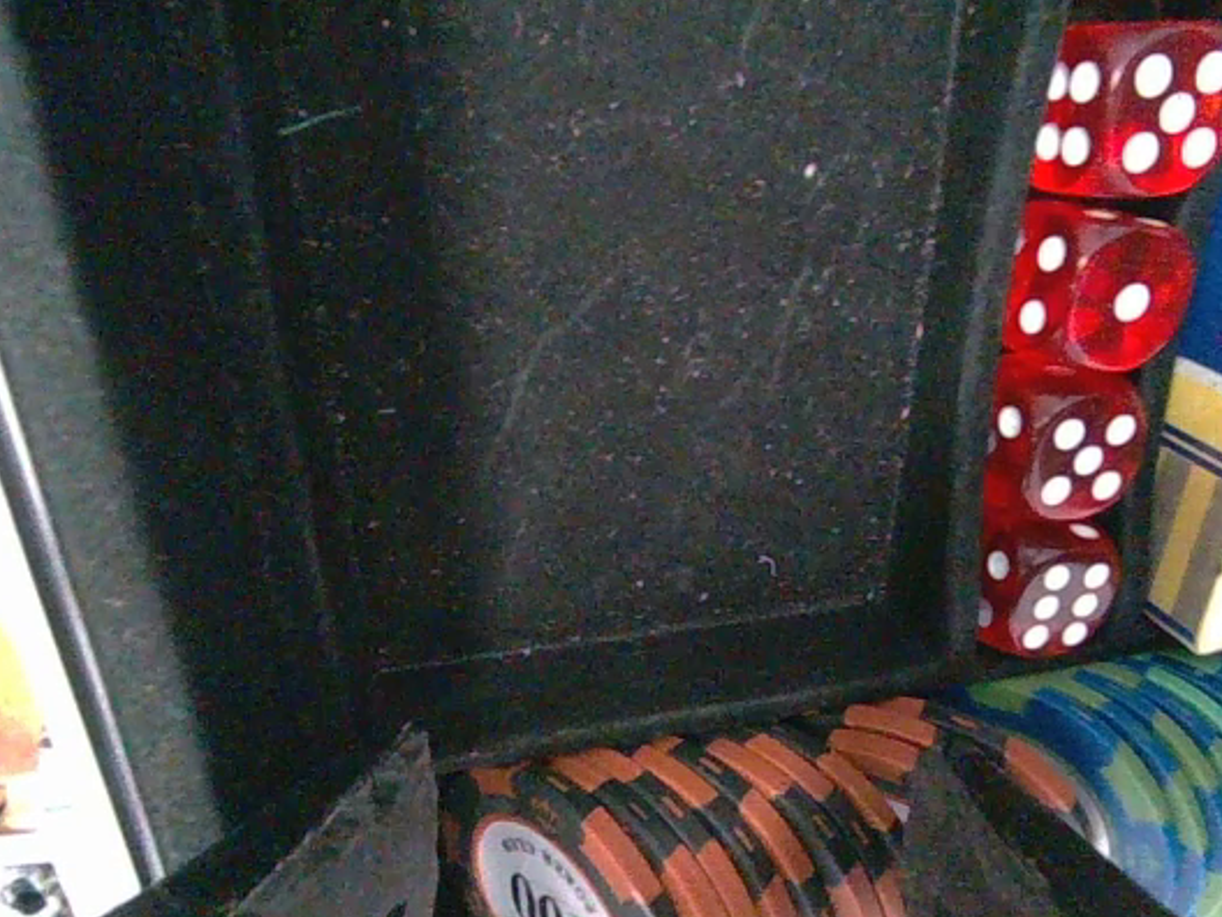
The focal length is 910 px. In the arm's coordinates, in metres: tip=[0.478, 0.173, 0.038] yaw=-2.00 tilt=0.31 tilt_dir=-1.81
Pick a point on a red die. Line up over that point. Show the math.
Red die: at (1144, 96)
Spot straight below the gripper: (631, 649)
Offset right in the picture ≈ 0.055 m
Offset up in the picture ≈ 0.063 m
Picture right, in the arm's axes = (cos(yaw), sin(yaw)) = (cos(-2.00), sin(-2.00)) = (-0.416, -0.909)
Picture up, in the arm's axes = (-sin(yaw), cos(yaw)) = (0.909, -0.416)
Move = offset right · picture right + offset up · picture up = 0.055 · (-0.416, -0.909) + 0.063 · (0.909, -0.416) = (0.034, -0.076) m
New position = tip + move = (0.478, 0.173) + (0.034, -0.076) = (0.512, 0.097) m
Length of the move = √(0.034² + (-0.076)²) = 0.083 m
Lined up to begin with (within 0.02 m)? 0.083 ≥ 0.02, so no
